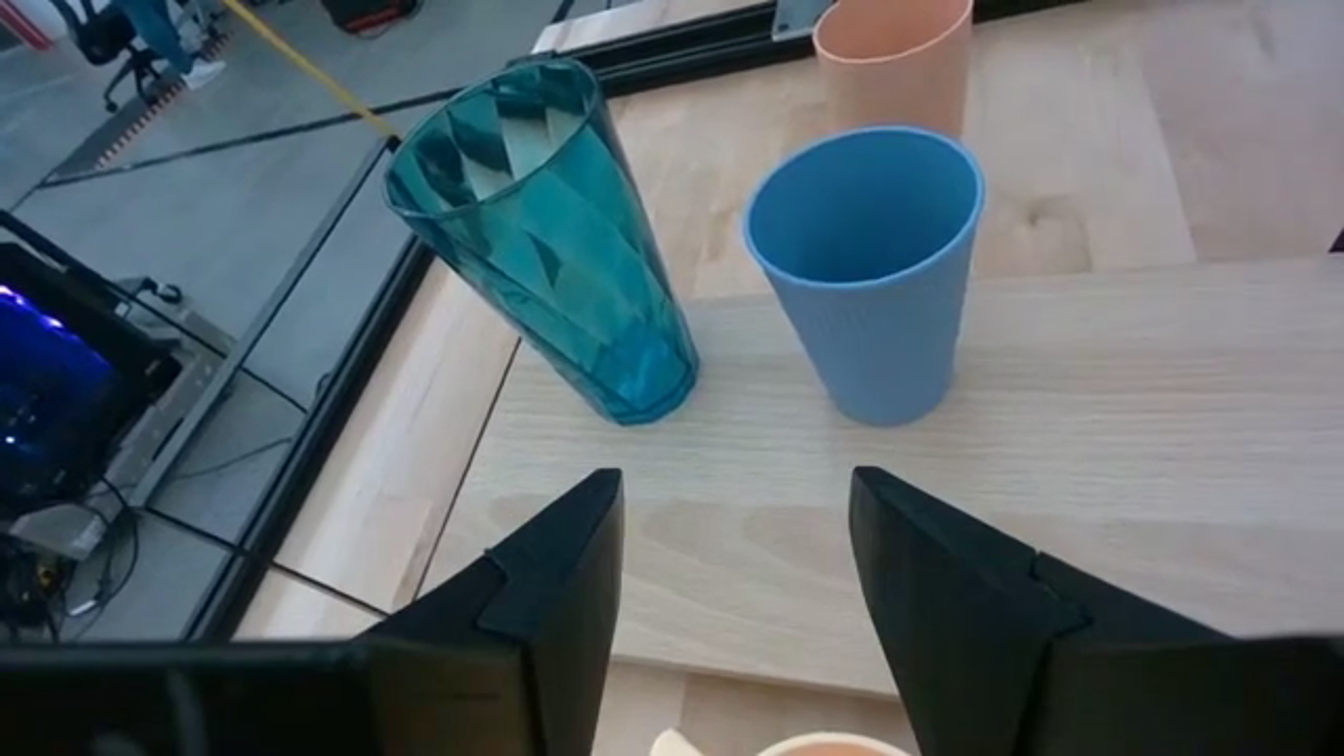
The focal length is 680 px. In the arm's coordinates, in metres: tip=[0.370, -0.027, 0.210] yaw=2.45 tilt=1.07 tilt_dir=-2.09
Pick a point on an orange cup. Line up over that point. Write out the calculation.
Orange cup: at (908, 72)
Where the gripper would land: (854, 739)
Offset right in the picture ~ 0.078 m
Offset up in the picture ~ 0.268 m
Picture right, in the arm's axes = (cos(yaw), sin(yaw)) = (cos(2.45), sin(2.45)) = (-0.770, 0.638)
Picture up, in the arm's axes = (-sin(yaw), cos(yaw)) = (-0.638, -0.770)
Move = offset right * picture right + offset up * picture up = 0.078 * (-0.770, 0.638) + 0.268 * (-0.638, -0.770) = (-0.231, -0.157) m
Goal = tip + move = (0.370, -0.027) + (-0.231, -0.157) = (0.139, -0.184) m
Distance to move = sqrt((-0.231)**2 + (-0.157)**2) = 0.279 m
Lined up before the move (within 0.02 m)? 0.279 >= 0.02, so no
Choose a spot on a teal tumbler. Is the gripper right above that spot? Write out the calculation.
Teal tumbler: at (557, 217)
Where the gripper would land: (854, 739)
Offset right in the picture ~ -0.065 m
Offset up in the picture ~ 0.142 m
Picture right, in the arm's axes = (cos(yaw), sin(yaw)) = (cos(2.45), sin(2.45)) = (-0.770, 0.638)
Picture up, in the arm's axes = (-sin(yaw), cos(yaw)) = (-0.638, -0.770)
Move = offset right * picture right + offset up * picture up = -0.065 * (-0.770, 0.638) + 0.142 * (-0.638, -0.770) = (-0.041, -0.151) m
Goal = tip + move = (0.370, -0.027) + (-0.041, -0.151) = (0.329, -0.178) m
Distance to move = sqrt((-0.041)**2 + (-0.151)**2) = 0.156 m
Lined up (within 0.02 m)? 0.156 >= 0.02, so no
